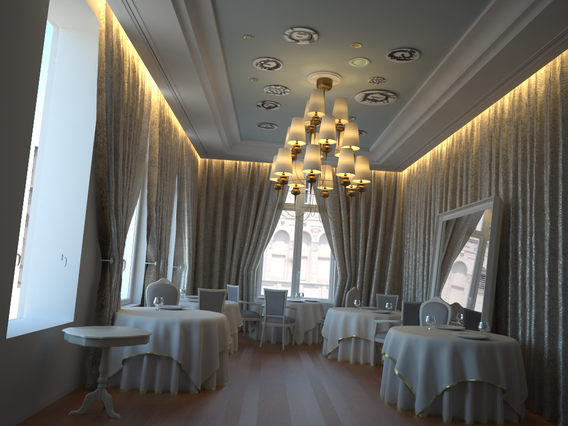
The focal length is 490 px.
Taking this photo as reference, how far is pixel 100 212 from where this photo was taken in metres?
5.70

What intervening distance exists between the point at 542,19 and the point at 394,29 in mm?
1567

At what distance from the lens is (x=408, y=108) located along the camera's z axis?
8189 millimetres

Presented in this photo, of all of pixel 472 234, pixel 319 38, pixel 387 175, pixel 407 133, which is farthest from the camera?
pixel 387 175

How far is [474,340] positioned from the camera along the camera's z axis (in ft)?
17.4

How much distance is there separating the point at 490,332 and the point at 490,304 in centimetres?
36

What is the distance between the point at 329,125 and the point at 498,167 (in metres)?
2.62

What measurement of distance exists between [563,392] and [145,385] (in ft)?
14.8

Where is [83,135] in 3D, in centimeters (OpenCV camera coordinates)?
(-225, -87, 552)

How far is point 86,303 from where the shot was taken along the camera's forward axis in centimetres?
563

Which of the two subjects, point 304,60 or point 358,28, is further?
point 304,60

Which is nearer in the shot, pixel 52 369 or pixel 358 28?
pixel 52 369

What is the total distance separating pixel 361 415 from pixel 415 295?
5.99 meters

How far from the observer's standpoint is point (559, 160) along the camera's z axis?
5.56 m

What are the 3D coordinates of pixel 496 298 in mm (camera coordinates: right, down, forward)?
(2990, 1208, 6932)

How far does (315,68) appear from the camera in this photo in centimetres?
696

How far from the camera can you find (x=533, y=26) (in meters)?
4.98

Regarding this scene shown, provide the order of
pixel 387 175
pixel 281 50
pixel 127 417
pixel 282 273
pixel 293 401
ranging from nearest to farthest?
1. pixel 127 417
2. pixel 293 401
3. pixel 281 50
4. pixel 387 175
5. pixel 282 273

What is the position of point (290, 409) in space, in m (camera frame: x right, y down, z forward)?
(0.07, 2.08, 5.19)

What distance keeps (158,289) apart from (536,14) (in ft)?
19.3

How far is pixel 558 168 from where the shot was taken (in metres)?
5.57

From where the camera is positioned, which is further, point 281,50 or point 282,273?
point 282,273

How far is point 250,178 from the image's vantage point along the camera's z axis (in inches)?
479
